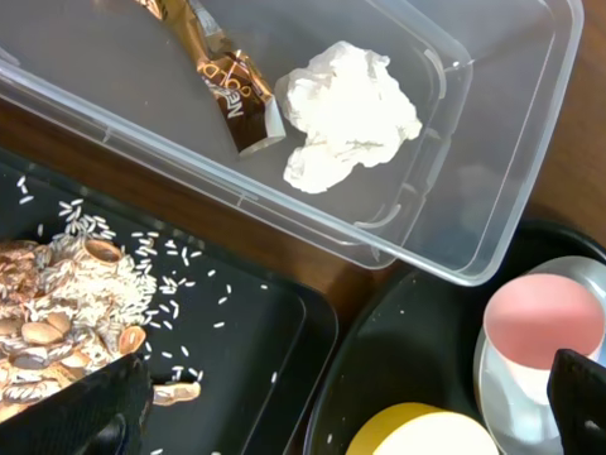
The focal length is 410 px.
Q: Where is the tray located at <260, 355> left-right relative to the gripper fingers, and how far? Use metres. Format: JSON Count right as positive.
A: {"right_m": -0.062}
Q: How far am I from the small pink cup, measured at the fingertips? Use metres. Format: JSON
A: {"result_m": 0.254}
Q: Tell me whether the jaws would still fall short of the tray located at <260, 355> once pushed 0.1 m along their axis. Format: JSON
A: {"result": true}
